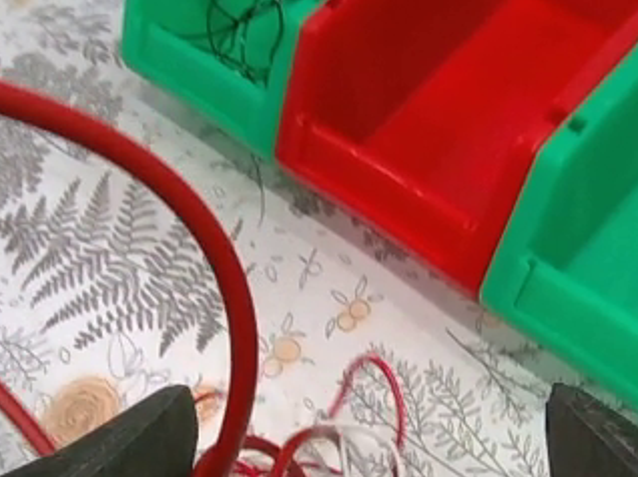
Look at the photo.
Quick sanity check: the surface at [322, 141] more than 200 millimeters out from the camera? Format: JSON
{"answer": true}
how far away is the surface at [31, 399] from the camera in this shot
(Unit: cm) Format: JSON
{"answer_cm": 37.0}
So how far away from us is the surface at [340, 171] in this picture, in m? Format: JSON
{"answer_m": 0.345}
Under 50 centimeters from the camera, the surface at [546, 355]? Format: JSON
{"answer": true}
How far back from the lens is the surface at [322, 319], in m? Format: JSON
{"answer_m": 0.351}
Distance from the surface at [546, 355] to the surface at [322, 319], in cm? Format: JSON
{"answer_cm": 9.9}
